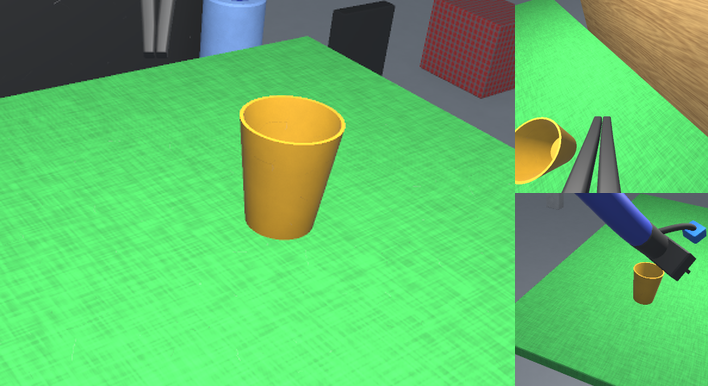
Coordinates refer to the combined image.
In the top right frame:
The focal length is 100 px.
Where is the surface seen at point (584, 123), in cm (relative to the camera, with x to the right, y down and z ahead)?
(-6.8, 7.0, 26.7)

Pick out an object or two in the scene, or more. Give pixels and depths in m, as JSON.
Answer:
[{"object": "cup", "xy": [536, 150], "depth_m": 0.203}]

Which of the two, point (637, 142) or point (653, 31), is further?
point (653, 31)

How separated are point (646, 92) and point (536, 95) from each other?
0.333 meters

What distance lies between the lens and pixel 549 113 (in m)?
0.288

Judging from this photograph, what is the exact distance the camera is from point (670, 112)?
0.266m

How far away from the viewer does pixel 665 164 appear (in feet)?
0.706

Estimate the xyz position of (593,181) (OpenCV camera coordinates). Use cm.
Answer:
(-3.7, 17.1, 21.0)

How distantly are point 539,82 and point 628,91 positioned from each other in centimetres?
29.4

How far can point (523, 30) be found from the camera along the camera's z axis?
51.3cm

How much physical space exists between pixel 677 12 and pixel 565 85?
445mm

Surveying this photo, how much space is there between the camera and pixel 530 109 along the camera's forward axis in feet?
0.975

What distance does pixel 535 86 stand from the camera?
1.104ft

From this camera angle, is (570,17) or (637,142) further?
(570,17)

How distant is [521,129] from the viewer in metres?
0.171

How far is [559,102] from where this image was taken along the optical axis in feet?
0.990

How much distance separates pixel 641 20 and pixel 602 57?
0.942 ft
